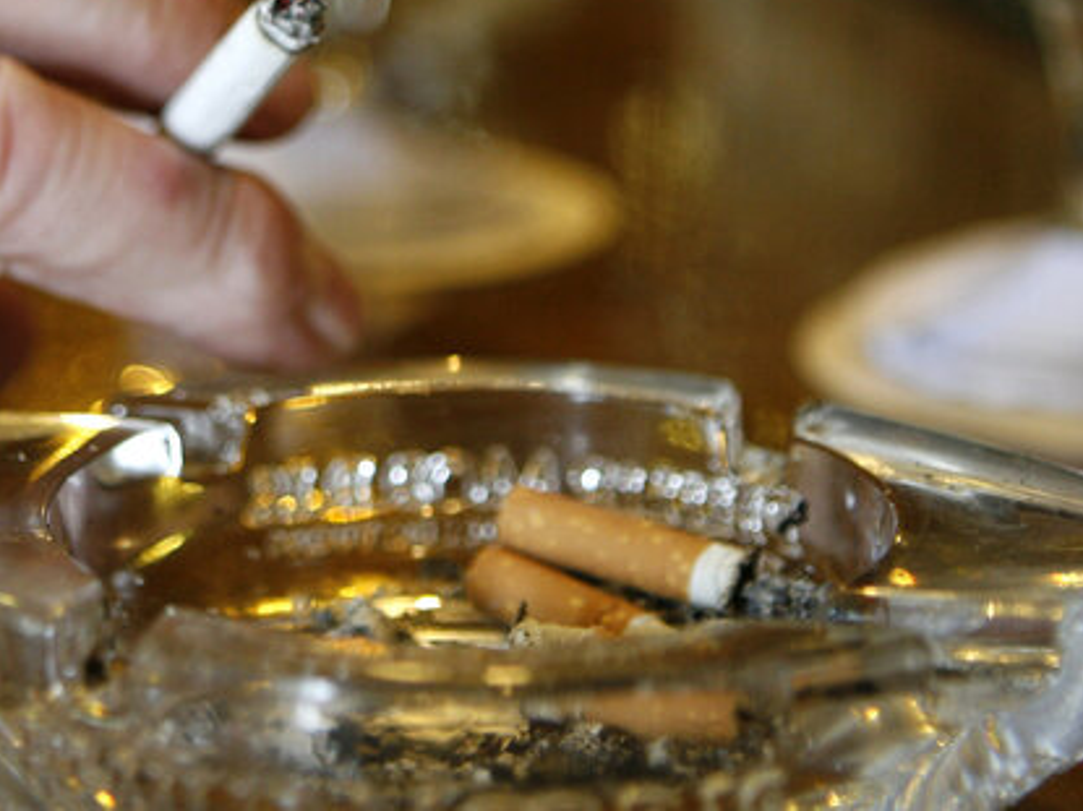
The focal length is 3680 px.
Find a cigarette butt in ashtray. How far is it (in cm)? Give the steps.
Pixel: (622, 548)
Edge pixels: (497, 515), (742, 580)
Size in the image = √((742 − 497)² + (580 − 515)²) = 253 px
Physical size ≈ 2.8 cm
Distance = focal length × physical size / size in the image = 3680 × 2.8 / 253 = 40.7 cm
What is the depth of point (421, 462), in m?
0.44
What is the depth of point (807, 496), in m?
0.42
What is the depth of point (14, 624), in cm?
38.0
